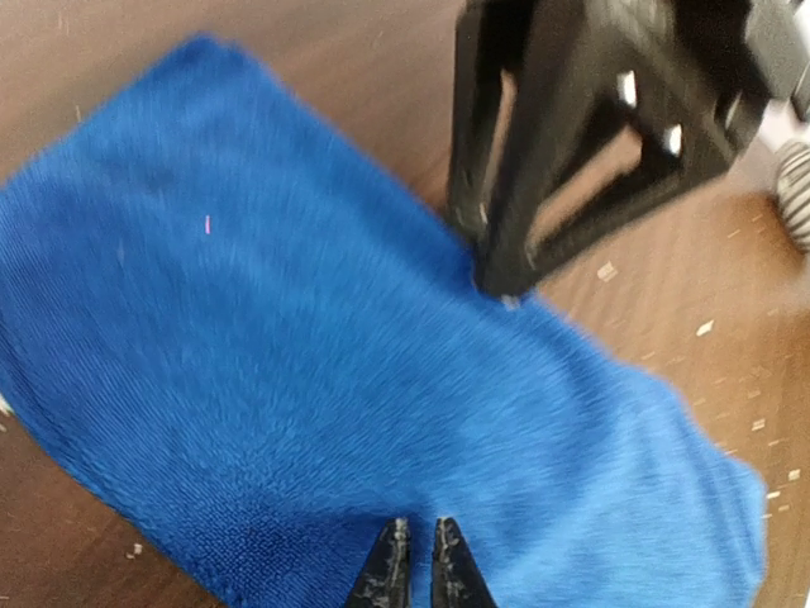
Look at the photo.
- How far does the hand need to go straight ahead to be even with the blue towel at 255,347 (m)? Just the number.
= 0.031
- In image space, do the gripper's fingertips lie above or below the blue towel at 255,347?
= below
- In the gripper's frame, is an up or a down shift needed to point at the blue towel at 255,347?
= up
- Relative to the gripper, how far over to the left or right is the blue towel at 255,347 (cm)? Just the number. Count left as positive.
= 4.4
